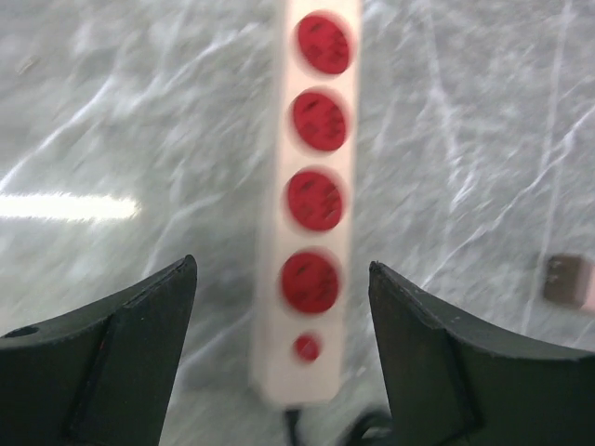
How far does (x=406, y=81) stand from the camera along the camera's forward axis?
26.3 centimetres

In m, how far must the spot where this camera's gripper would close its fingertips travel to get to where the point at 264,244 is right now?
0.071

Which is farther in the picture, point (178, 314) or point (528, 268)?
point (528, 268)

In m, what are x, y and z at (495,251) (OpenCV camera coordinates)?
(0.159, 0.021, 0.289)

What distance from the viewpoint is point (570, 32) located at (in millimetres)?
333

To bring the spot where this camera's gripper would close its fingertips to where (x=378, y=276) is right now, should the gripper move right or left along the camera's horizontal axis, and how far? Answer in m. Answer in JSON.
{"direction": "right", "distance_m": 0.036}

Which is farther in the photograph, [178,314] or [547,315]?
[547,315]

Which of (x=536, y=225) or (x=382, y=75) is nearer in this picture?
(x=382, y=75)

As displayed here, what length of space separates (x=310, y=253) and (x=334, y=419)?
117 millimetres

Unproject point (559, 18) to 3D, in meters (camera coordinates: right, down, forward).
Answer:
(0.240, -0.189, 0.328)

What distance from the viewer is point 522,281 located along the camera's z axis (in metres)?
0.300

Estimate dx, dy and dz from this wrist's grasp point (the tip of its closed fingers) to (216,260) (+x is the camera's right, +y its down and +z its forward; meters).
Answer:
(-0.040, 0.003, 0.059)

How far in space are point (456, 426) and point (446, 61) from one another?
0.278 meters

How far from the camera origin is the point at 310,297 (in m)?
0.195

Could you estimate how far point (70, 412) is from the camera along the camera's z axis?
0.225 feet

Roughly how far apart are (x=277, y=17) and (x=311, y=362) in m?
0.209

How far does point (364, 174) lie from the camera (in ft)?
0.810

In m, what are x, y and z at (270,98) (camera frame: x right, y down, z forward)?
(-0.016, -0.078, 0.223)

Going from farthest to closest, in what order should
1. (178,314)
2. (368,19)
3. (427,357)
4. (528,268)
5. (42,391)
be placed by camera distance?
(528,268), (368,19), (178,314), (427,357), (42,391)

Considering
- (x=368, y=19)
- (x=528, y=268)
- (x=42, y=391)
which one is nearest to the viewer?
(x=42, y=391)

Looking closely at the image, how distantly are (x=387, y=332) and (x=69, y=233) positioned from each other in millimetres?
161

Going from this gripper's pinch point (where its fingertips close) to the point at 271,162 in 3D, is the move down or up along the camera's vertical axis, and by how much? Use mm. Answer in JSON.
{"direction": "up", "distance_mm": 56}

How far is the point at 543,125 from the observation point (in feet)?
1.036

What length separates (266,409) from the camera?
0.217 metres

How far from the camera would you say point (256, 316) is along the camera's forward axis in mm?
216

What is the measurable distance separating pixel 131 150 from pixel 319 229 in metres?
0.109

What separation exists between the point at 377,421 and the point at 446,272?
0.115 meters
